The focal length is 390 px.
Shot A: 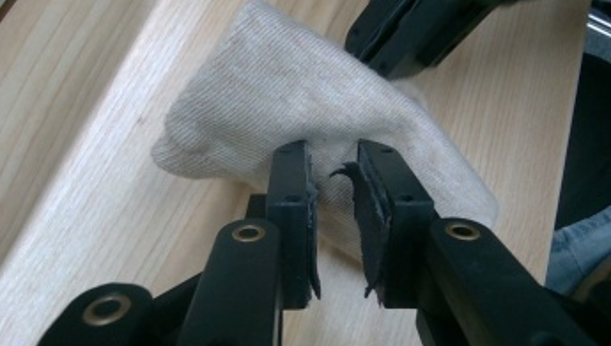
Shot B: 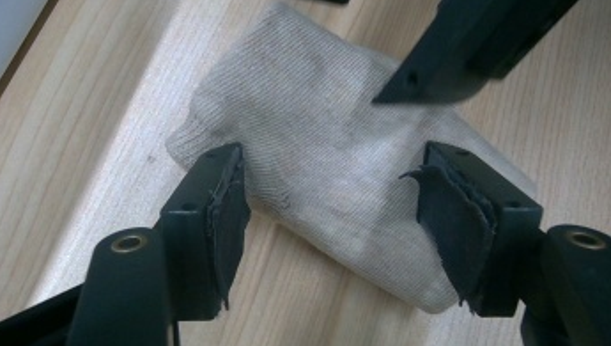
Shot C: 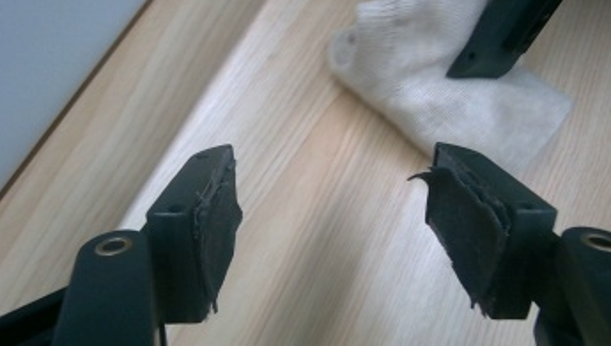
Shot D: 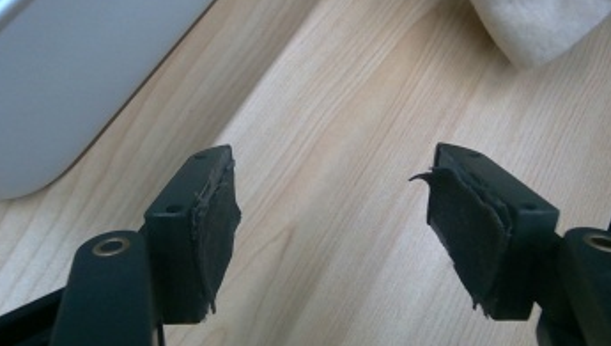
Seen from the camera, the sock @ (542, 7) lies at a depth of 0.17 m.
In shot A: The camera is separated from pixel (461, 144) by 0.15 m.
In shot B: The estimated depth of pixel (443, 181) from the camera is 0.09 m.
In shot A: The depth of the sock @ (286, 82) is 0.08 m.
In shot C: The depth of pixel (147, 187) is 0.15 m.
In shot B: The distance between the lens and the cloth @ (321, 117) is 0.09 m.
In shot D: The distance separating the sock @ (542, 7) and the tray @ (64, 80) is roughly 0.19 m.
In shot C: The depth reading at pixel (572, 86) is 0.17 m.
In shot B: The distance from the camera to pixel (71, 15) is 0.15 m.
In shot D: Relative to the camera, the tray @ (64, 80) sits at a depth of 0.13 m.
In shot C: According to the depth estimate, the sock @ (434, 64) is 0.14 m from the camera.
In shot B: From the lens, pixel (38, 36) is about 0.14 m away.
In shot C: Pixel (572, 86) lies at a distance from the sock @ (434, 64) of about 0.08 m.
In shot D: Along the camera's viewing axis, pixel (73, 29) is 0.12 m out.
